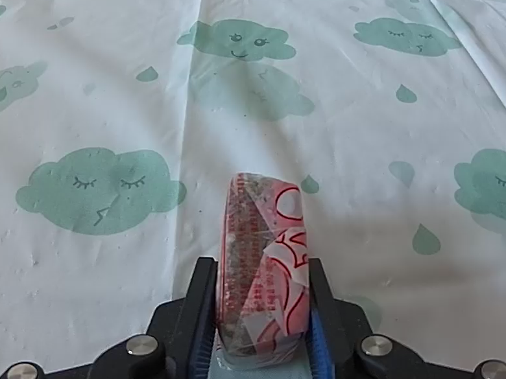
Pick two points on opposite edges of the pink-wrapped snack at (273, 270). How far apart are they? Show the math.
True size ≈ 2.3 cm
Endpoints: (218, 270), (307, 270)
Apparent size = 307 - 218 = 89 px
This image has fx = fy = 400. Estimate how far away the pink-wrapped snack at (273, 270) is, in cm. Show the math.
Distance = focal length × true size / apparent size = 400 × 2.3 / 89 = 10.3 cm
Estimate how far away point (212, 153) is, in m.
0.165
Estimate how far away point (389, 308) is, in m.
0.122
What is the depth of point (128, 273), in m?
0.130
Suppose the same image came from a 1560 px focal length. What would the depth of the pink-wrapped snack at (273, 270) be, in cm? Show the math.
Distance = focal length × true size / apparent size = 1560 × 2.3 / 89 = 40.3 cm
